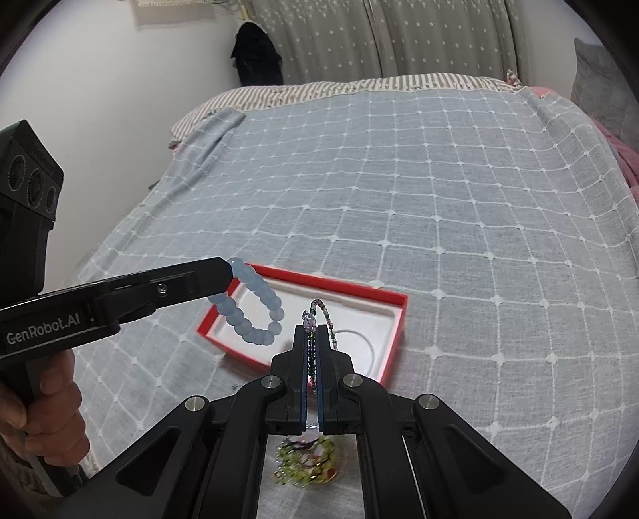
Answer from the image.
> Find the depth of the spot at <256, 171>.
63 cm.
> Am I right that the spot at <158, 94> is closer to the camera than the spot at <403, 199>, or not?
No.
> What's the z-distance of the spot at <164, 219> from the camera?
58 cm.
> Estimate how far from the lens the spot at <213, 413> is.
6 cm.
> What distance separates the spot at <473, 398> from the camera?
16 cm.
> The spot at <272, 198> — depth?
48 cm.
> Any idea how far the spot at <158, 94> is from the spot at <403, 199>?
199 cm.
